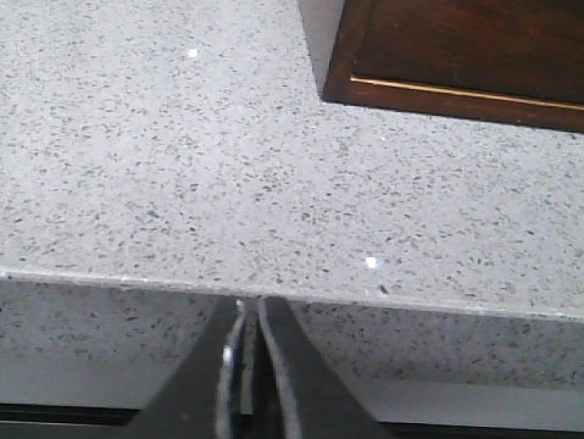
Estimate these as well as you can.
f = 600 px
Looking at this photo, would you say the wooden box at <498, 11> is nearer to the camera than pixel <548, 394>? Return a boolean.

False

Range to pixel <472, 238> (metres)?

Around 0.225 metres.

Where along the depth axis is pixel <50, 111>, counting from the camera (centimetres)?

Around 23.7 centimetres.

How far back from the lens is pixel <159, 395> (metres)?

The depth is 0.079 metres.

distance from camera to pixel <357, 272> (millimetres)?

I'd estimate 200 millimetres.

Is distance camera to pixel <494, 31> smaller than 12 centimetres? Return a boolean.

False

